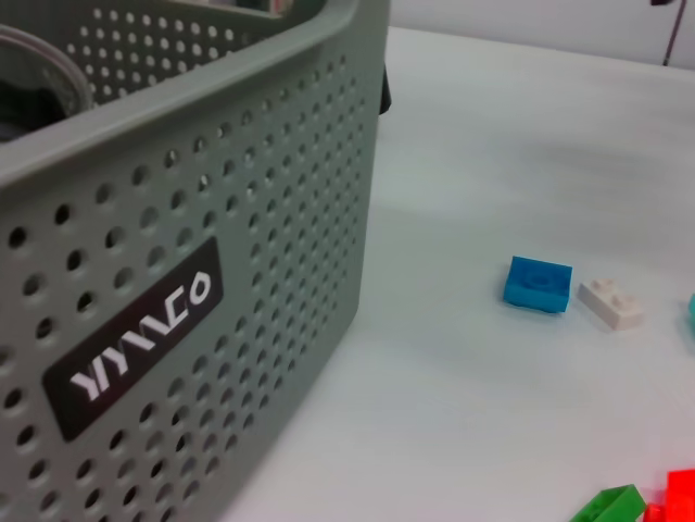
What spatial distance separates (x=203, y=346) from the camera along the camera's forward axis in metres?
0.18

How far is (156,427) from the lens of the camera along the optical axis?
0.17m

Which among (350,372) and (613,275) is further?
(613,275)

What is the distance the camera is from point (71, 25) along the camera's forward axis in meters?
0.36

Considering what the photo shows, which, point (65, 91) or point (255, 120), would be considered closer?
point (255, 120)

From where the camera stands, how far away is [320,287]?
0.25 metres

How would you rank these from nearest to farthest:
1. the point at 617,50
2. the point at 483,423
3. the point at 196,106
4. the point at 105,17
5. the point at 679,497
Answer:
the point at 196,106 < the point at 679,497 < the point at 483,423 < the point at 105,17 < the point at 617,50

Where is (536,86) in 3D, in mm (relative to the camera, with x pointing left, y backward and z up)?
(-190, -647, 174)

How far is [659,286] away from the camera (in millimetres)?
367

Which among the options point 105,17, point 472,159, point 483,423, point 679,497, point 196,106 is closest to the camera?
point 196,106

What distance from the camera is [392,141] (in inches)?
20.61

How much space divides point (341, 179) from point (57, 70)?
0.351 ft

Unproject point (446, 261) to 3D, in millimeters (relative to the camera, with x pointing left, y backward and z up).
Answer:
(-61, -380, 2)

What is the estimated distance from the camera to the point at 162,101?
0.13m

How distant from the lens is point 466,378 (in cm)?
29.9

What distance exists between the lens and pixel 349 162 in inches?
9.90

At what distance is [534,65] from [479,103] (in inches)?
5.74

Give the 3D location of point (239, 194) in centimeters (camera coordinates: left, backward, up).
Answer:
(2.7, -17.9, 1.9)

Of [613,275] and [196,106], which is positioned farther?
[613,275]

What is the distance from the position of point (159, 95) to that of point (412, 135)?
16.41 inches

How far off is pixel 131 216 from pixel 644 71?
69.2cm

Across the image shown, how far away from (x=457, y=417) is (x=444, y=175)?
235 millimetres

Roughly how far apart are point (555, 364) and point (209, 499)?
0.571 feet
